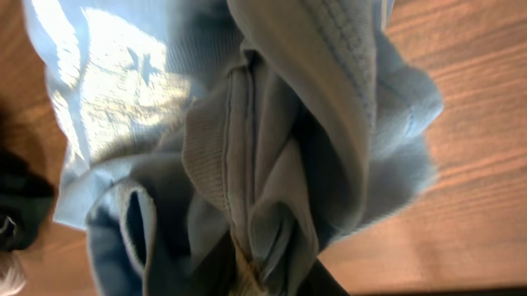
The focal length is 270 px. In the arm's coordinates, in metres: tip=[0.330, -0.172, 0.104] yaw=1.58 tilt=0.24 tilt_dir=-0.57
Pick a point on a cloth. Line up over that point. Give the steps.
Cloth: pixel (291, 161)
Spot straight below the gripper: (285, 101)
Gap right in the image: about 0.008 m
Gap up in the image: about 0.030 m, ignoring height (the point only appears below the landing spot because of the viewpoint)
Image right, in the arm's axes = (cos(yaw), sin(yaw)) = (cos(1.58), sin(1.58)) = (-0.009, 1.000)
Image up, in the arm's axes = (-sin(yaw), cos(yaw)) = (-1.000, -0.009)
Move = gap right * image right + gap up * image up = 0.008 * (-0.009, 1.000) + 0.030 * (-1.000, -0.009) = (-0.030, 0.008) m
Goal = tip + move = (0.330, -0.172) + (-0.030, 0.008) = (0.300, -0.164) m
Length of the move = sqrt((-0.030)^2 + 0.008^2) = 0.031 m
Lined up to begin with (within 0.02 m)? 0.031 >= 0.02, so no
